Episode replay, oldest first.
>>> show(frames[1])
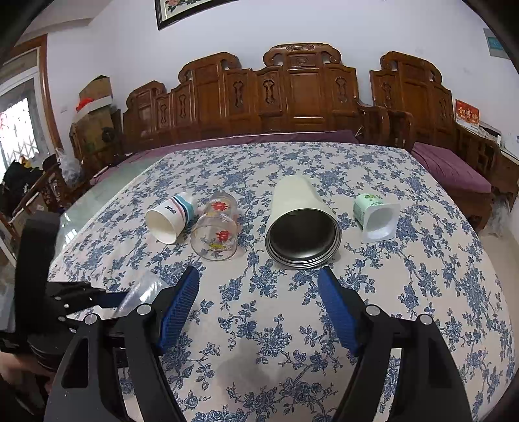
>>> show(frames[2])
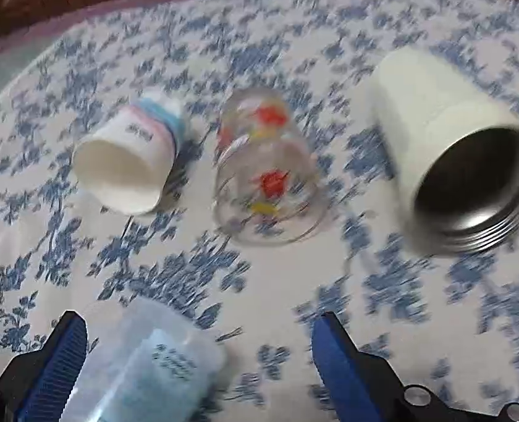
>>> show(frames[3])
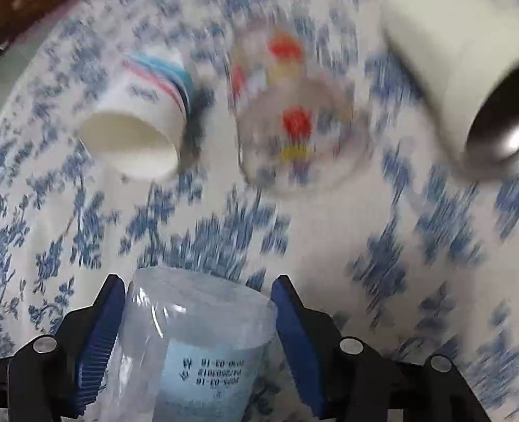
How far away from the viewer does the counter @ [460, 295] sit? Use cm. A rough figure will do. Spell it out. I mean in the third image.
Thirteen centimetres

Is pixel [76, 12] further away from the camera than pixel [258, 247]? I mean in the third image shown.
Yes

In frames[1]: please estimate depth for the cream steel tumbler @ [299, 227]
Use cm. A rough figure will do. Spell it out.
Twenty-six centimetres

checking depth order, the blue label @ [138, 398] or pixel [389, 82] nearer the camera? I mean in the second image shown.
The blue label @ [138, 398]

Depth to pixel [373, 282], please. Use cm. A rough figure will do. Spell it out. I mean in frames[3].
Fifteen centimetres

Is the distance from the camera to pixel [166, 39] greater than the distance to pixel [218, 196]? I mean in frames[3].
Yes

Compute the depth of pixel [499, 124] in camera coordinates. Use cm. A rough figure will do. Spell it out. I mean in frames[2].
Fifteen centimetres

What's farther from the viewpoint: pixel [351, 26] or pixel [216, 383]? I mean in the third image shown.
Pixel [351, 26]

